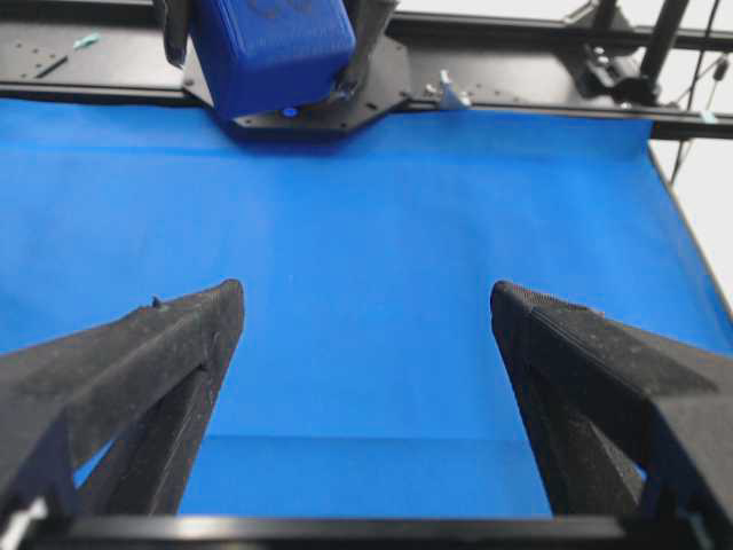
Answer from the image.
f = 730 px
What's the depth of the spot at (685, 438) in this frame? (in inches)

3.4 inches

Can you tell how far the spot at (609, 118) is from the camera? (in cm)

66.1 centimetres

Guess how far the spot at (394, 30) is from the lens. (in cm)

78.4 centimetres

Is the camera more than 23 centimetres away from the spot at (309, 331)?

Yes

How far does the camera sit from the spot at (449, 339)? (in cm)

49.8 centimetres

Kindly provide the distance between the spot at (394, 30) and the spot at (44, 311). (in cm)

48.2 centimetres

